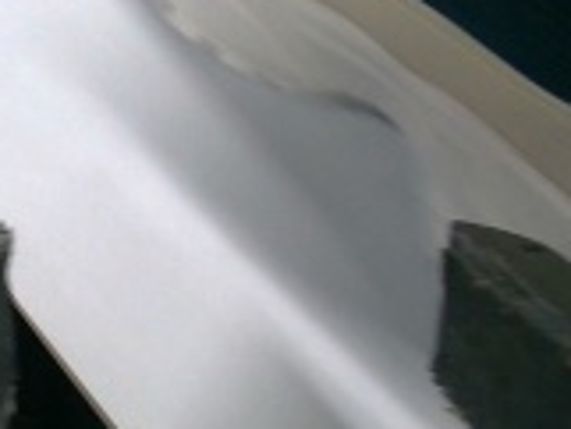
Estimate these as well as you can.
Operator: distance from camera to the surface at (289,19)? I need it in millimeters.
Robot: 163 millimeters
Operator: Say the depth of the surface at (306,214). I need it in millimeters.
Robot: 161 millimeters
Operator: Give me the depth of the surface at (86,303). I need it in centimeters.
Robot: 15.2 centimeters
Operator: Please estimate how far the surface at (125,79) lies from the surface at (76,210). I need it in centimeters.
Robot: 3.7 centimeters
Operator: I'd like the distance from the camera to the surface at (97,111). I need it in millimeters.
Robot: 176 millimeters
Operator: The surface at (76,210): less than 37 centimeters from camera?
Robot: yes
